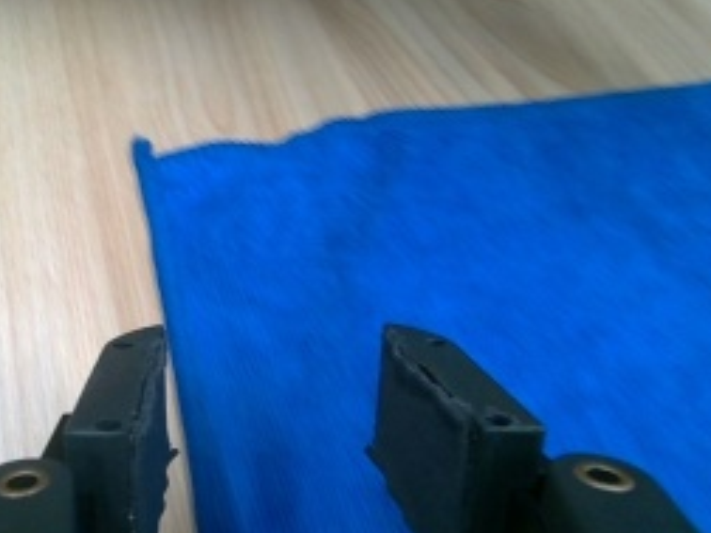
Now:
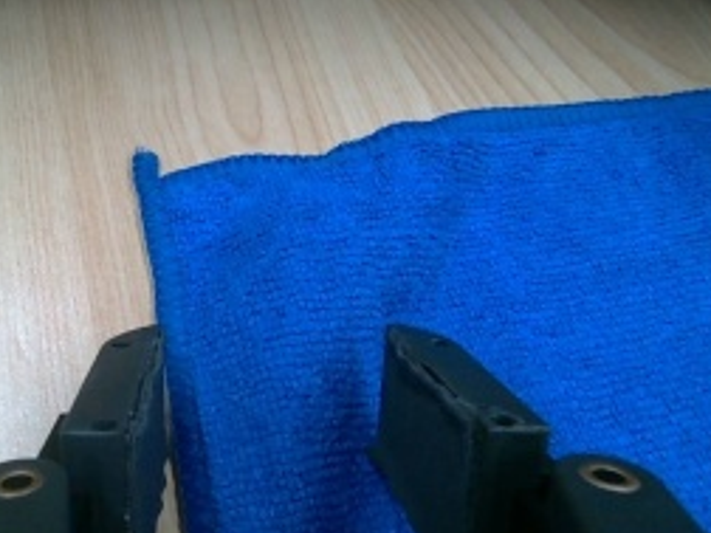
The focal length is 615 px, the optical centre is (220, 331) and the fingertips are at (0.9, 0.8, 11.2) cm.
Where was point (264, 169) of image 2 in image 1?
[235, 155]
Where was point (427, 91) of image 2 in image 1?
[363, 96]
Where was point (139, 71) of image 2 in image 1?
[137, 79]
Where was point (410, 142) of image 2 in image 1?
[348, 134]
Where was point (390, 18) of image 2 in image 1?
[335, 39]
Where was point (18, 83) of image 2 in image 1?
[41, 86]
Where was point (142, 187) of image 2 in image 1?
[141, 168]
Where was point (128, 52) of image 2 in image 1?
[128, 64]
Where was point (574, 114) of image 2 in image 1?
[477, 116]
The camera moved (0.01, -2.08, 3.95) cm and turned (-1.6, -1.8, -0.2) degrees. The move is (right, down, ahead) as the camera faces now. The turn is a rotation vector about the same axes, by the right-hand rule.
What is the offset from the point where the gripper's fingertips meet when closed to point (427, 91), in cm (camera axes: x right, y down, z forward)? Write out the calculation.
Same point in image 1: (363, 96)
Lens distortion: small
Corrected for the turn = (363, 96) rotated by (1.6, 1.8, 0.2) degrees = (386, 75)
Parallax in x = 386 - 427 = -41 px
Pixels from centre = 386 - 220 = 166 px
Depth = (focal length * move right - pixels from centre * move ahead) / parallax = (615 * 0.01 - 166 * 3.95) / (-41) = (6.15 - 655.7) / (-41) = -649.55 / (-41) = 15.8 cm
Right of the camera = (x - centre x) * depth / focal length = (427 - 220) * 15.8 / 615 = 5.3 cm
Down from the camera = (y - centre y) * depth / focal length = (91 - 331) * 15.8 / 615 = -6.2 cm
From the fingertips = (right, down, depth) - fingertips = (5.3, -6.2, 15.8) - (0.9, 0.8, 11.2) = (4.4, -7.0, 4.6) cm
Between the fingers? no
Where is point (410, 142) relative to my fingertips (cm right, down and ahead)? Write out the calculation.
Same point in image 1: (348, 134)
Lens distortion: small
Corrected for the turn = (348, 134) rotated by (1.6, 1.8, 0.2) degrees = (370, 114)
Parallax in x = 370 - 410 = -40 px
Pixels from centre = 370 - 220 = 150 px
Depth = (focal length * move right - pixels from centre * move ahead) / parallax = (615 * 0.01 - 150 * 3.95) / (-40) = (6.15 - 592.5) / (-40) = -586.35 / (-40) = 14.7 cm
Right of the camera = (x - centre x) * depth / focal length = (410 - 220) * 14.7 / 615 = 4.5 cm
Down from the camera = (y - centre y) * depth / focal length = (142 - 331) * 14.7 / 615 = -4.5 cm
From the fingertips = (right, down, depth) - fingertips = (4.5, -4.5, 14.7) - (0.9, 0.8, 11.2) = (3.6, -5.3, 3.5) cm
Between the fingers? no
